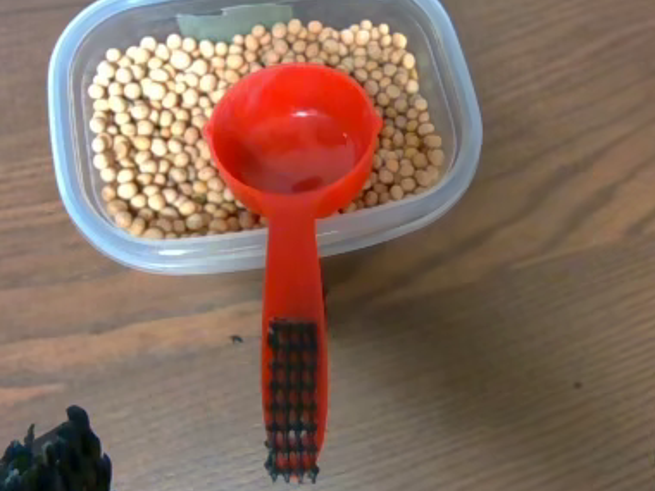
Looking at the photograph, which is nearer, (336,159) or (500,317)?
(336,159)

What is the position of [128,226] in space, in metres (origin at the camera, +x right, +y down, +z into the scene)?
(-0.074, -0.007, 0.215)

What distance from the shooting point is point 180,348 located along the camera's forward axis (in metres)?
0.259

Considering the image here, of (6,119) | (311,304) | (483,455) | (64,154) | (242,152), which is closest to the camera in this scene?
(311,304)

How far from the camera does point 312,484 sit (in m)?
0.244

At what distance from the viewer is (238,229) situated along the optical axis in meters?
0.226

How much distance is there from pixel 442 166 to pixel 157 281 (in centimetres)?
14.1

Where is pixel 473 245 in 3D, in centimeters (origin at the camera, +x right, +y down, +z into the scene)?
(7.4, 0.0, 28.0)

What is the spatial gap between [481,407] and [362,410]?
5.6cm

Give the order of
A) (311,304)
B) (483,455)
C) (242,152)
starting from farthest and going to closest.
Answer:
(483,455), (242,152), (311,304)

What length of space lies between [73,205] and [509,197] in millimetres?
204

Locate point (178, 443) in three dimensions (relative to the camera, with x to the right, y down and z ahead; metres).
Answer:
(-0.065, 0.087, 0.248)

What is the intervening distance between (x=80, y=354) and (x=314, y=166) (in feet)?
0.443

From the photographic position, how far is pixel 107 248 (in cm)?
20.0

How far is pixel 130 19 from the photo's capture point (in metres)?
0.228

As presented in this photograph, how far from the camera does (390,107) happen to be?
0.817 feet

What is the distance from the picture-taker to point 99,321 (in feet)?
0.858

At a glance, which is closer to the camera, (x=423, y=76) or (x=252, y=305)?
(x=423, y=76)

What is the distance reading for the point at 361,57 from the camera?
25.1cm

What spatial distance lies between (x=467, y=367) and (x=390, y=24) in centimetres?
16.2

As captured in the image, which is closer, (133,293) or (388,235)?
(388,235)

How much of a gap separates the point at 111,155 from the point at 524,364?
205 millimetres

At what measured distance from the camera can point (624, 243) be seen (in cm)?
28.3
